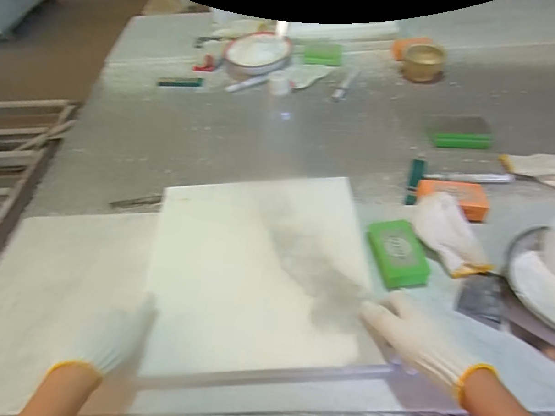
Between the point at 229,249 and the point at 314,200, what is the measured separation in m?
0.151

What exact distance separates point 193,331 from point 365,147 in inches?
18.19

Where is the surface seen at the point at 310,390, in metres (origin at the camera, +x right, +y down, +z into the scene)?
(0.039, 0.212, 0.429)

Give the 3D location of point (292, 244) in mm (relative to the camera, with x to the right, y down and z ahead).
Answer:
(22, 53, 531)

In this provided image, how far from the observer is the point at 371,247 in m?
0.524

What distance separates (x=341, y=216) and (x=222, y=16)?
0.759 metres

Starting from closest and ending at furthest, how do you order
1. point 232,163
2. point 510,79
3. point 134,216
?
point 134,216
point 232,163
point 510,79

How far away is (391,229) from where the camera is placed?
1.769 ft

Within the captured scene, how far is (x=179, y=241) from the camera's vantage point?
54.1cm

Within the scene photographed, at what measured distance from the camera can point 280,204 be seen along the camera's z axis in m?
0.577

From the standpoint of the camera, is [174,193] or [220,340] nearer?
[220,340]

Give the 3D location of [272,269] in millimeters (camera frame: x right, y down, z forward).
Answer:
(-7, 85, 504)

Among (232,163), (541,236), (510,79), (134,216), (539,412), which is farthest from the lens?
(510,79)

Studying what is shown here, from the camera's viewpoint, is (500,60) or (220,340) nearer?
(220,340)

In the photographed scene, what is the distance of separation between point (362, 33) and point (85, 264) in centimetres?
82.3

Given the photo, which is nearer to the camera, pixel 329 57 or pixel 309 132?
pixel 309 132

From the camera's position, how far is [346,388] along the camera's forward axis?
0.421m

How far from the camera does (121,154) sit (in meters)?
0.713

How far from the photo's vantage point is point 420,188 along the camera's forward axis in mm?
604

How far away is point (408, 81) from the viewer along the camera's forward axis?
857 mm

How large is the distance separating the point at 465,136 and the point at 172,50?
76.2 cm

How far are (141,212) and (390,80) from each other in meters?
0.629

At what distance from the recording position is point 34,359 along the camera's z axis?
46.3cm
